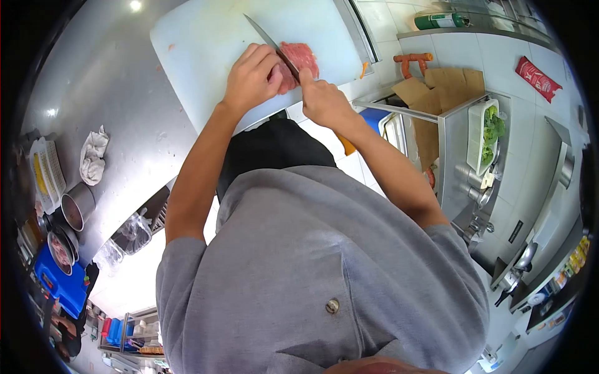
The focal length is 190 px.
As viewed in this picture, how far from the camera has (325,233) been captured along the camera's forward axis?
0.189 metres

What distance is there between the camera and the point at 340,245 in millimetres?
184

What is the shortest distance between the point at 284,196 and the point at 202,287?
164 millimetres

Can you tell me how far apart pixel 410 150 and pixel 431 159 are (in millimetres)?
332

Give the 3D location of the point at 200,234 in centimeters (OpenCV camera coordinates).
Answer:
(-16.8, 6.9, 27.5)

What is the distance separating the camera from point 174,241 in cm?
21.8

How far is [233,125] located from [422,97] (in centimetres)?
133.4

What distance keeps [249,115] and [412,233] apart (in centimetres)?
36.5

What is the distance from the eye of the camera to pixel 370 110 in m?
1.276

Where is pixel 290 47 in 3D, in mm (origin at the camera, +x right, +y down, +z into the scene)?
(-26, -283, 295)

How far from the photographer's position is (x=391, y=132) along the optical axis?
1.050 m

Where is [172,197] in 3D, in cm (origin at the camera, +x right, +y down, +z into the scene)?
(-20.2, 0.8, 24.6)

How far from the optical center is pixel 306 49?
31.3 cm

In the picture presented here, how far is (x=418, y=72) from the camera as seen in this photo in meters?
1.066

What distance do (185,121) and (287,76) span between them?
23.1 cm

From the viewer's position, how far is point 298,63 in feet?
1.027

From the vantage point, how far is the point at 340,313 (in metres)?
0.138
